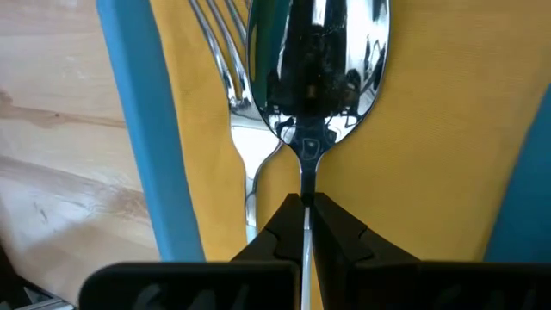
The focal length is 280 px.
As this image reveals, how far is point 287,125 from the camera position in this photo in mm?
93

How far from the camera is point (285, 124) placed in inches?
3.64

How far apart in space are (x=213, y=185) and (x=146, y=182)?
0.033 meters

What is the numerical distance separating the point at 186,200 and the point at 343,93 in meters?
0.094

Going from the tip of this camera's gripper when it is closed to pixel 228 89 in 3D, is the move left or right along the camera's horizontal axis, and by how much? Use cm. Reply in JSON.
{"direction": "left", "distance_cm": 2.8}

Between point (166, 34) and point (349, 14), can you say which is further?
point (166, 34)

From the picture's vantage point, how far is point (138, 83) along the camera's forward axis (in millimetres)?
112

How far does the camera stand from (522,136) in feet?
0.241

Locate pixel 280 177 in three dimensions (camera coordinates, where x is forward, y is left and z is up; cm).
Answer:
(11.1, -0.1, -0.8)

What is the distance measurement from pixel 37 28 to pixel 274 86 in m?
0.151

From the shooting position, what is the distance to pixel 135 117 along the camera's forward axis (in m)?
0.116

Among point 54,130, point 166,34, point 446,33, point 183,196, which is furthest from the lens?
point 54,130

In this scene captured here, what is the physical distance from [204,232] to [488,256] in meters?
0.118

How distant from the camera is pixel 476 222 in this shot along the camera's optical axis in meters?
0.087

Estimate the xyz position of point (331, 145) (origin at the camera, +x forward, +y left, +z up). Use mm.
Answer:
(93, -18, 4)

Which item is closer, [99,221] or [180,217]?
[180,217]

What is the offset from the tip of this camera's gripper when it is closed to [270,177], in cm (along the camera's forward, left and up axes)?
(0.3, 1.3, 1.0)

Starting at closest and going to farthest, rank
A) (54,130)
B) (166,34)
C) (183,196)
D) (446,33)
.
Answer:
(446,33), (166,34), (183,196), (54,130)

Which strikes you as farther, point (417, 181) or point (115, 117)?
point (115, 117)

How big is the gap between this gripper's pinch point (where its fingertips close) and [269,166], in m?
0.020

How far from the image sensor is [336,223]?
3.04 inches

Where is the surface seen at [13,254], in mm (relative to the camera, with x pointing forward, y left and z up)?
(321, 306, -114)

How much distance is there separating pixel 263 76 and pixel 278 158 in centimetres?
3.3

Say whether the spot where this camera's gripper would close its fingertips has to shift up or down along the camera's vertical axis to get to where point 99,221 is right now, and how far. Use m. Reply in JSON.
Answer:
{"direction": "down", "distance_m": 0.030}

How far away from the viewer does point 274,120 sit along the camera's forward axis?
0.093 m

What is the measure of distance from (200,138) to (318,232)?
0.207 feet

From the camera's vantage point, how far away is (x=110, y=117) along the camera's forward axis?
0.504ft
